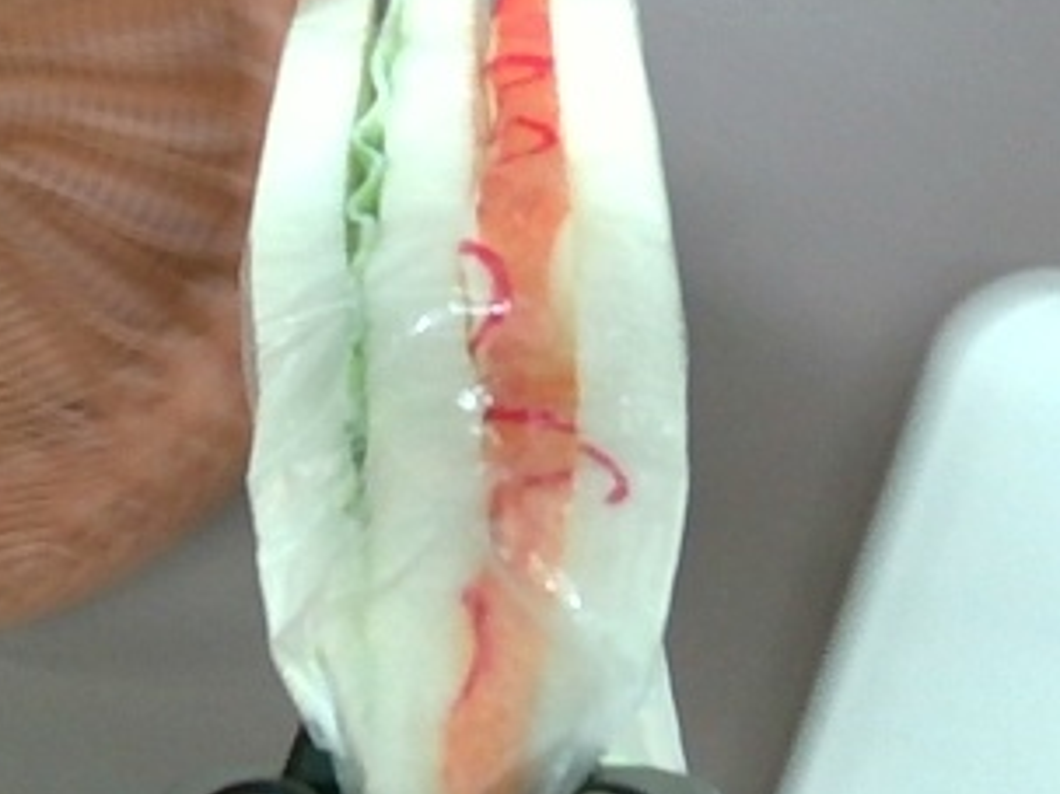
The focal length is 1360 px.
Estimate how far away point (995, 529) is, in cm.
40.1
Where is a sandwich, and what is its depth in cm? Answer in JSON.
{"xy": [477, 463], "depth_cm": 13.3}
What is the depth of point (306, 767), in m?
0.127
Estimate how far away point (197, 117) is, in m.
0.376
